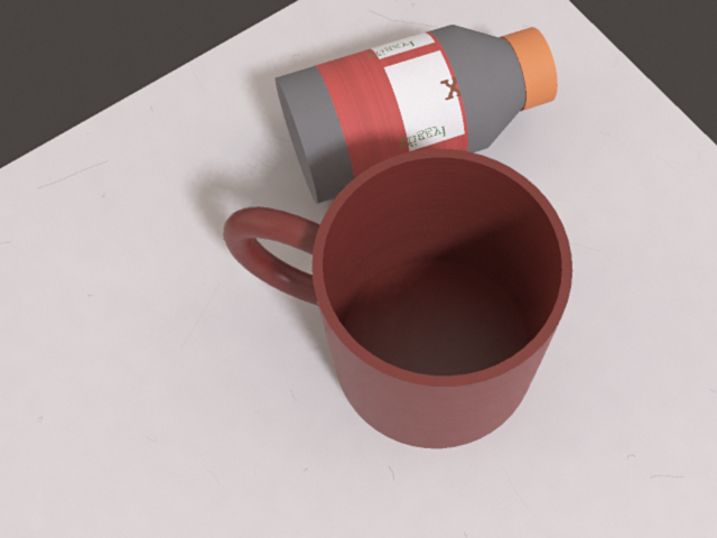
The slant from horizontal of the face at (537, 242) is 90 deg.
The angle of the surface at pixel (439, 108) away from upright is 49 deg.
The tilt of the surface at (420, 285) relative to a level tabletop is 0 deg.
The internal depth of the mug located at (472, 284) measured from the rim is 8 centimeters.
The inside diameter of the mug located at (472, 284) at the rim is 7 centimeters.
